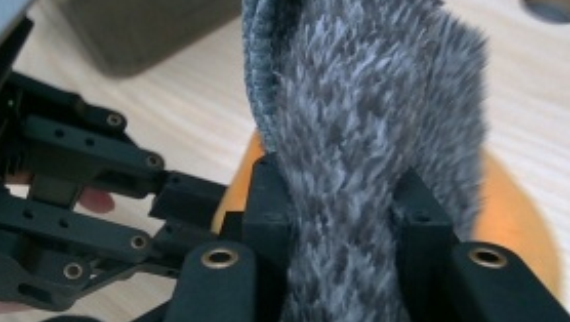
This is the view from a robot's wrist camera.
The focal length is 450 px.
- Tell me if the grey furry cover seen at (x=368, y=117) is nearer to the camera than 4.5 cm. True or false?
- False.
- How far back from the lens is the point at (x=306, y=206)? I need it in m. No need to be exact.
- About 0.08 m.
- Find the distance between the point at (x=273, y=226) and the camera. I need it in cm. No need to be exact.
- About 8 cm.
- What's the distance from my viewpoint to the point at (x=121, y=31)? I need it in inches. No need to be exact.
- About 14 in.
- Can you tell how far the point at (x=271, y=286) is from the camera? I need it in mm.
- About 78 mm.
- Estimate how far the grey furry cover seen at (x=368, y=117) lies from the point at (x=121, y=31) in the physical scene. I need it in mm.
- About 318 mm.
